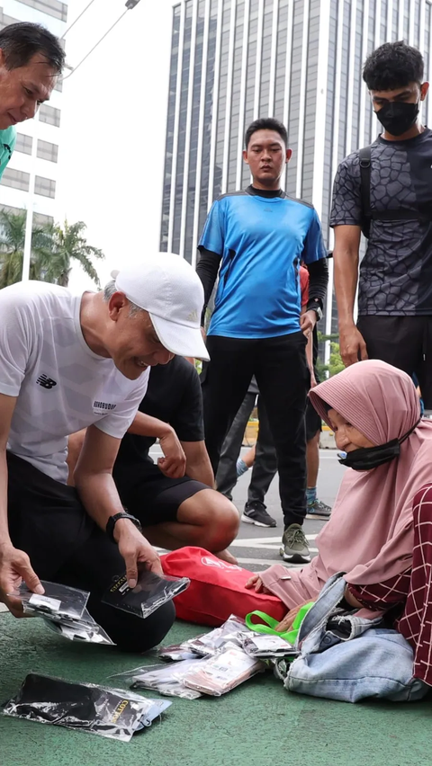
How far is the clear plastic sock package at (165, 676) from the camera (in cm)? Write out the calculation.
Opposite edges: (116, 674), (204, 661)
Real span ≈ 24.5 cm
Apparent span = √((204 - 116)² + (674 - 661)²) = 89 px
Focal length ≈ 850 px
Depth = focal length × real span / apparent span = 850 × 24.5 / 89 = 234.0 cm
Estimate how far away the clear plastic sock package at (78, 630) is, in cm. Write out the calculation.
Opposite edges: (42, 617), (115, 644)
Real span ≈ 18.4 cm
Apparent span = √((115 - 42)² + (644 - 617)²) = 78 px
Depth = focal length × real span / apparent span = 850 × 18.4 / 78 = 200.5 cm
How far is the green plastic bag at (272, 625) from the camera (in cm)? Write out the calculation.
Opposite edges: (245, 617), (304, 617)
Real span ≈ 19.3 cm
Apparent span = 304 - 245 = 59 px
Depth = focal length × real span / apparent span = 850 × 19.3 / 59 = 278.1 cm
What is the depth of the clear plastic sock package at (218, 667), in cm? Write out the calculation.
Opposite edges: (183, 683), (264, 667)
Real span ≈ 23.2 cm
Apparent span = √((264 - 183)² + (683 - 667)²) = 83 px
Depth = focal length × real span / apparent span = 850 × 23.2 / 83 = 237.6 cm
